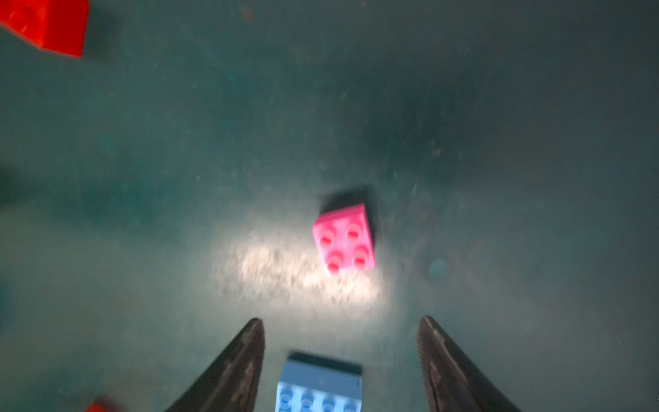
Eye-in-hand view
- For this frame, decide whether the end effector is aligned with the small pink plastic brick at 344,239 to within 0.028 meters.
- Yes
